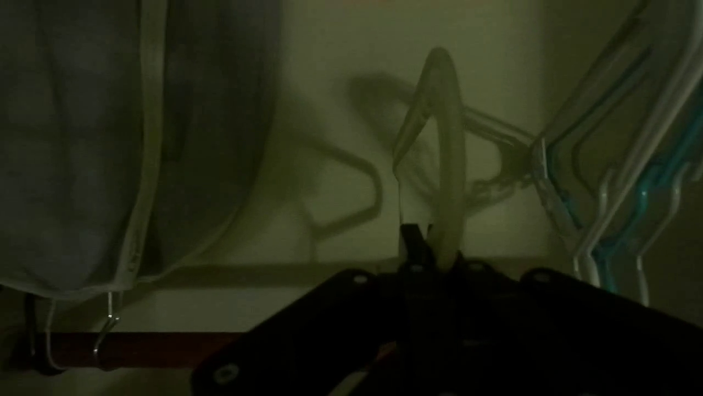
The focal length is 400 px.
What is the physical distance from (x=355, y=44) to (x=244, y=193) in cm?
26.6

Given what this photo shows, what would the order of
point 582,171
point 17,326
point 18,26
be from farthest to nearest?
point 582,171 → point 17,326 → point 18,26

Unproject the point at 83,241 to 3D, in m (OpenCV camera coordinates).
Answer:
(-0.212, 0.032, 0.317)

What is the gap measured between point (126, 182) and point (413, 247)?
0.296m

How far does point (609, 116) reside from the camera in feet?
1.729

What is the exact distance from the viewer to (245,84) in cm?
50.6

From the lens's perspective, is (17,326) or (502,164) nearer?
(17,326)

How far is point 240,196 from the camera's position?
555 mm

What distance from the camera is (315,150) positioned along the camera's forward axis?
59.0cm

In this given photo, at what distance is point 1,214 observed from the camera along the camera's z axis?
0.265 m

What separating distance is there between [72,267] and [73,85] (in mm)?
138

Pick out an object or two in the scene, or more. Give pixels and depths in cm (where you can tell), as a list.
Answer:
- rail (176, 348): 36.7 cm
- grey garment bag (214, 98): 45.4 cm
- white hanger (451, 143)

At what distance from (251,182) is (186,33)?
221 mm

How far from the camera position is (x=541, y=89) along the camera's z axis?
554mm

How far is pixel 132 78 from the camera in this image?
348 mm

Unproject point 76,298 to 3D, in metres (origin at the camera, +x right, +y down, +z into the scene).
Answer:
(-0.224, 0.080, 0.326)

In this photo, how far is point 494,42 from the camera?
1.842ft

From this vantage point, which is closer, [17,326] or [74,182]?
[74,182]
